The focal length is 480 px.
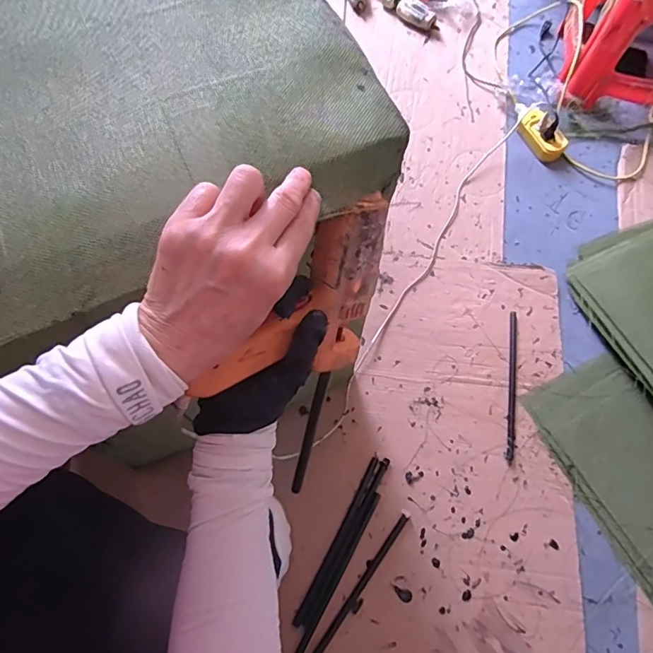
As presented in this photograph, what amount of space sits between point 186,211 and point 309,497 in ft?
1.975

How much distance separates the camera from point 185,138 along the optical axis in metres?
0.327

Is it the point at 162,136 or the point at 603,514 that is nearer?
the point at 162,136

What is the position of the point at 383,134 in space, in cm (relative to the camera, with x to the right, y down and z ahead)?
(3.9, -13.3, 33.4)

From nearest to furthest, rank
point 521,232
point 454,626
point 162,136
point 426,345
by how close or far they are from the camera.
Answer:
point 162,136 → point 454,626 → point 426,345 → point 521,232

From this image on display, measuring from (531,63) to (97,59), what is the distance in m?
1.100

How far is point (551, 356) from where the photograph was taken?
2.847ft

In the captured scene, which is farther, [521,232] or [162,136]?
[521,232]

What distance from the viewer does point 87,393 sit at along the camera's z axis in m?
0.261

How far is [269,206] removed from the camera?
0.904ft

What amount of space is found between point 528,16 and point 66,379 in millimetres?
1406

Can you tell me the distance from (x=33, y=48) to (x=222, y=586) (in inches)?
17.28

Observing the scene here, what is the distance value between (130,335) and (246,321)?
65mm

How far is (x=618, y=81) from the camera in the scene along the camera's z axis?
102.5 cm

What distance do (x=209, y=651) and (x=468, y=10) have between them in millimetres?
1408

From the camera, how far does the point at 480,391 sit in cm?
84.1

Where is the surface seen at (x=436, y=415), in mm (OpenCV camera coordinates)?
(188, 153, 828)

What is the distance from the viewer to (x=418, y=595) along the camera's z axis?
2.378 ft

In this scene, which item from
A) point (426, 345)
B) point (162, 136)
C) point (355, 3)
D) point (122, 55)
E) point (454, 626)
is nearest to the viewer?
point (162, 136)

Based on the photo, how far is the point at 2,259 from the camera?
29.0 cm

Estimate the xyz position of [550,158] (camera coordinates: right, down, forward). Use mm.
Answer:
(474, -356, 1027)

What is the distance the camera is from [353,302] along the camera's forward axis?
1.242 ft

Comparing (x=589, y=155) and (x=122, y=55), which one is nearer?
(x=122, y=55)
